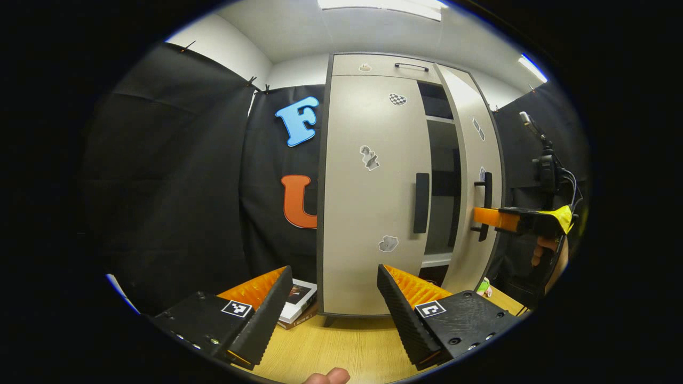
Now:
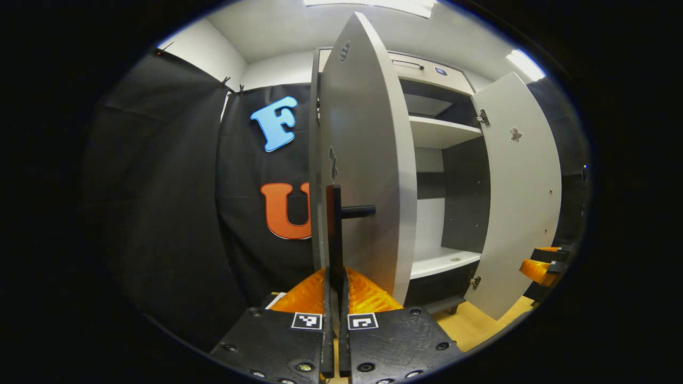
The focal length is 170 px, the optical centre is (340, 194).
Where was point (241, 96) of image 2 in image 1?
[267, 94]
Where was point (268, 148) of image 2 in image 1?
[290, 143]
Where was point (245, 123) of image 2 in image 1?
[271, 119]
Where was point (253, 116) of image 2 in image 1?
[277, 113]
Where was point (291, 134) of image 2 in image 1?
[312, 131]
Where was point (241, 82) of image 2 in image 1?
[267, 81]
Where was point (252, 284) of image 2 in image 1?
[261, 268]
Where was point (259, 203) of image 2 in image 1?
[278, 192]
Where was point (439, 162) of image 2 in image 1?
[451, 162]
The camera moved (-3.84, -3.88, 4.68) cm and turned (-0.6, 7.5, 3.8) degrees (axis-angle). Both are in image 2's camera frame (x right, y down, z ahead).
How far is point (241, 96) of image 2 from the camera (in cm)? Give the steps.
Match in image 1: (267, 94)
Lens distortion: too large to triangulate
Depth by eye ≈ 69.1 cm
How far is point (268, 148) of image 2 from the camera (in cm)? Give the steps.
Match in image 1: (290, 143)
Lens distortion: too large to triangulate
Depth by eye ≈ 71.1 cm
